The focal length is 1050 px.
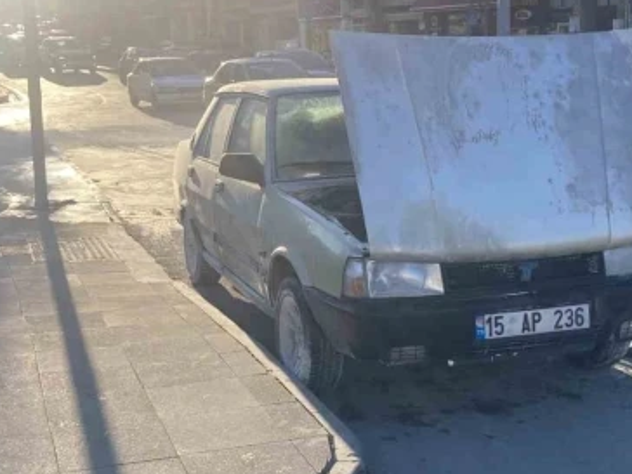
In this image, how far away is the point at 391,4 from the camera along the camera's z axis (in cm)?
4719

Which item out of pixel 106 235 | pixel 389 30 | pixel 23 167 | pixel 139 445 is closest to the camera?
pixel 139 445

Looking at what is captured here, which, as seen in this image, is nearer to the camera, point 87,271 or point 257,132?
point 257,132

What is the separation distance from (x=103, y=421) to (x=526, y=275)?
2.19 meters

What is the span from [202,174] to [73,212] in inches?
196

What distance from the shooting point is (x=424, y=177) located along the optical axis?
5.13 m

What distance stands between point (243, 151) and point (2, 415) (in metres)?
2.41

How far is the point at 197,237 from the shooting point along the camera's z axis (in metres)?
8.10

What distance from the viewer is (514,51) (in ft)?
18.1

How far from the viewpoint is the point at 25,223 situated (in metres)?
11.4

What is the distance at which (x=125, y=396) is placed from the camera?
5414mm

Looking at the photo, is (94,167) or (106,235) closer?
(106,235)

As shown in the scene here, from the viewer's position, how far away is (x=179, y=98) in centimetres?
3127

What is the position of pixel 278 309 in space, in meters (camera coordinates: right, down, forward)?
(-0.21, 0.42, 6.03)

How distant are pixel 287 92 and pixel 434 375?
6.50 ft

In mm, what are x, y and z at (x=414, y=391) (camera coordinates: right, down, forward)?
(553, 870, 5864)

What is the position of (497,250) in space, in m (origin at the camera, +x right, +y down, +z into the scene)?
(0.88, 0.07, 5.06)

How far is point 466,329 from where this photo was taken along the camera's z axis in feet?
16.4

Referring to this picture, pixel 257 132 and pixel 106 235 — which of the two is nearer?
pixel 257 132

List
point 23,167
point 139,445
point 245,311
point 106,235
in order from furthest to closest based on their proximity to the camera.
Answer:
point 23,167 → point 106,235 → point 245,311 → point 139,445

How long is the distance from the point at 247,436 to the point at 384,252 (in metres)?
1.08

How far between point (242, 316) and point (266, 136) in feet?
5.60

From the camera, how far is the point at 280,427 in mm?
4866
